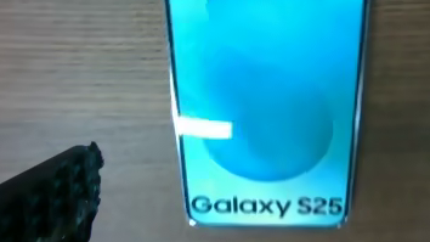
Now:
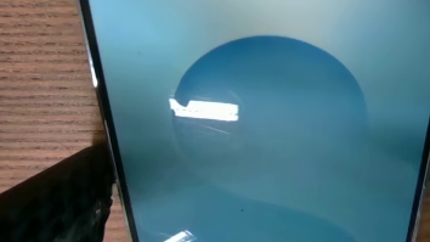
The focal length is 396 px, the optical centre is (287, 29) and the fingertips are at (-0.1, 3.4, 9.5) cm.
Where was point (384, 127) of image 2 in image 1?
[333, 2]
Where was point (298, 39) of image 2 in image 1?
out of view
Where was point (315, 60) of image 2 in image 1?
out of view
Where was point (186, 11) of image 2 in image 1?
out of view
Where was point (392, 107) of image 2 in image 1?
out of view
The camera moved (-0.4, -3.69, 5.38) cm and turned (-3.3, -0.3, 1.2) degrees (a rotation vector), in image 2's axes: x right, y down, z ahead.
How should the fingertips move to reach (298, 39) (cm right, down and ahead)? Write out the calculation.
Same point in image 1: out of view, so can't triangulate
Estimated depth ~ 8.1 cm
Right of the camera = (x - centre x) * depth / focal length = (298 - 287) * 8.1 / 396 = 0.2 cm
Down from the camera = (y - centre y) * depth / focal length = (39 - 29) * 8.1 / 396 = 0.2 cm
Offset = (right, down, depth) - fingertips = (0.2, 0.2, 8.1) - (-0.1, 3.4, 9.5) = (0.3, -3.2, -1.4) cm
Between the fingers? no
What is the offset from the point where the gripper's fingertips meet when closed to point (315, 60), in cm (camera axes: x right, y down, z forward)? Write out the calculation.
Same point in image 1: out of view, so can't triangulate
Estimated depth ~ 8.3 cm
Right of the camera = (x - centre x) * depth / focal length = (315 - 287) * 8.3 / 396 = 0.6 cm
Down from the camera = (y - centre y) * depth / focal length = (60 - 29) * 8.3 / 396 = 0.6 cm
Offset = (right, down, depth) - fingertips = (0.6, 0.6, 8.3) - (-0.1, 3.4, 9.5) = (0.7, -2.8, -1.2) cm
Between the fingers? no
